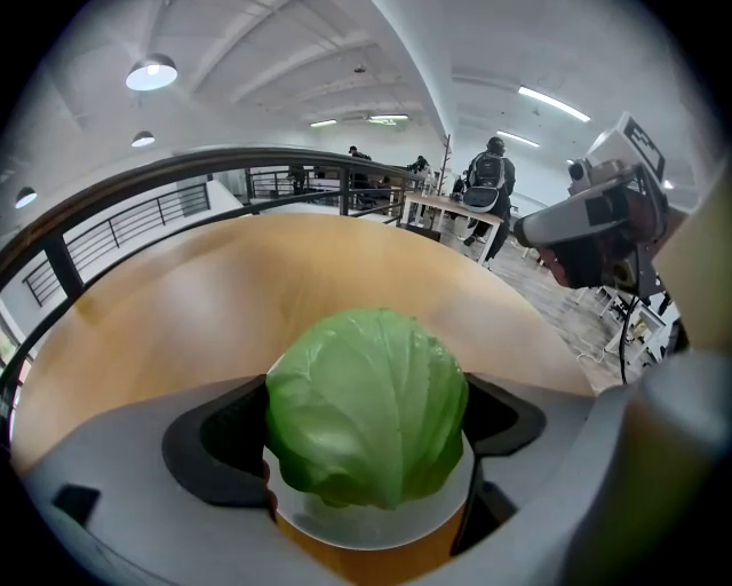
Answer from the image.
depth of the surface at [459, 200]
1.94 metres.

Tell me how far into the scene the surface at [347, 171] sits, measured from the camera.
0.98 metres.

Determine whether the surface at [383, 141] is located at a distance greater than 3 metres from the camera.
Yep.

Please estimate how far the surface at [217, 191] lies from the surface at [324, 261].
5.48 metres.

